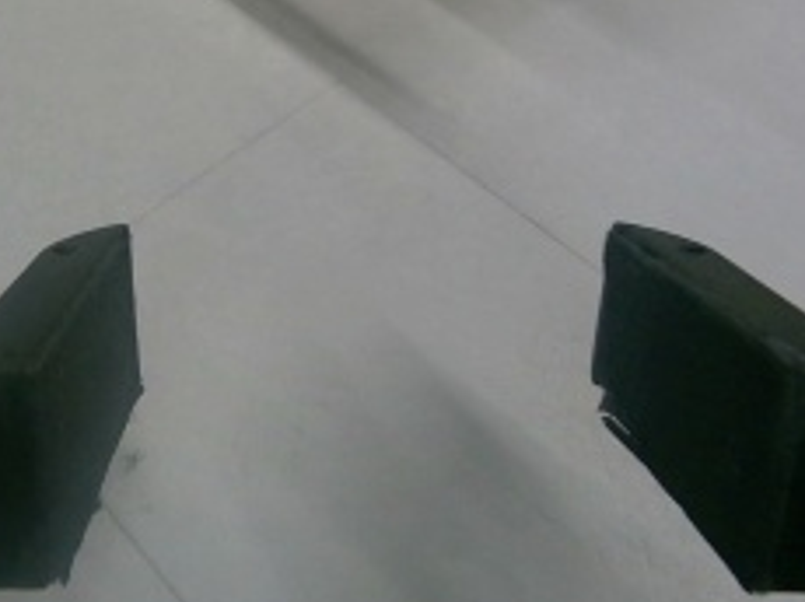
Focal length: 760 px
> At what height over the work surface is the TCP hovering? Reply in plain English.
I'd estimate 25 mm.
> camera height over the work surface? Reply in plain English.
It's 123 mm up.
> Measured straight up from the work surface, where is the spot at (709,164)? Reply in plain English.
Its height is 0 mm.
